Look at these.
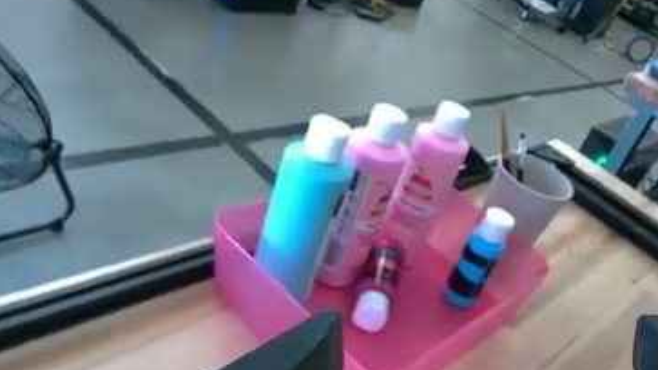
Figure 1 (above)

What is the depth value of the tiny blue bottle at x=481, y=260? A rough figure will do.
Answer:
504mm
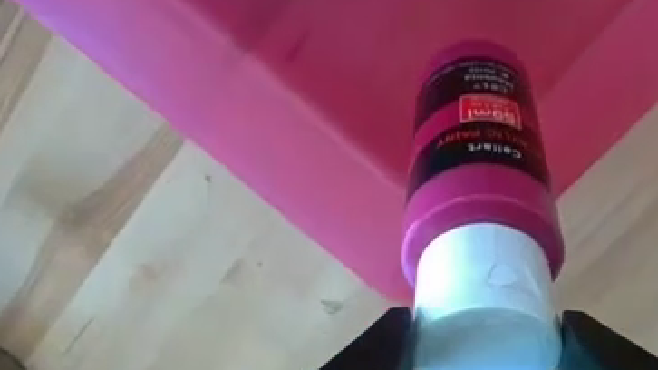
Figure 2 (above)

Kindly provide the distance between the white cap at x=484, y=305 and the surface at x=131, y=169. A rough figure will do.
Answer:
189mm
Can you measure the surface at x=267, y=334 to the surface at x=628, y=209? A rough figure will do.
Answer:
159mm
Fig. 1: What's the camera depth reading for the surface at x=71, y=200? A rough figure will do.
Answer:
1692mm
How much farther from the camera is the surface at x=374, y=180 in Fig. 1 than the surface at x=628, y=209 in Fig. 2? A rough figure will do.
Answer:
247mm
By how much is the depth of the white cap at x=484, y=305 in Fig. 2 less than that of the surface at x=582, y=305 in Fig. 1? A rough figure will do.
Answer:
500mm
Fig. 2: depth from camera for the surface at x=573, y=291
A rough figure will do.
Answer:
222mm
